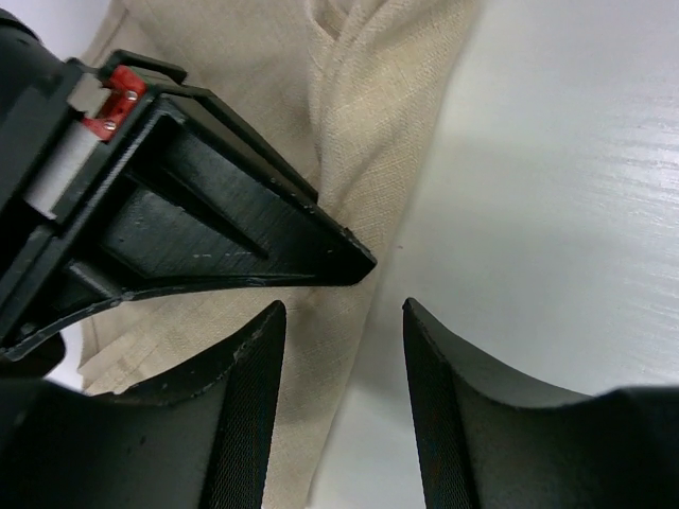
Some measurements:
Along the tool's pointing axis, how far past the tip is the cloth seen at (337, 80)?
47 millimetres
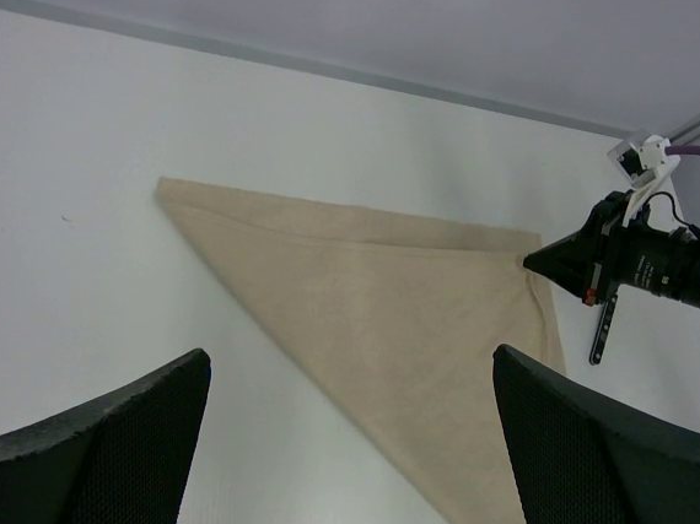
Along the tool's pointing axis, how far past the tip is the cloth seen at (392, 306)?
257 millimetres
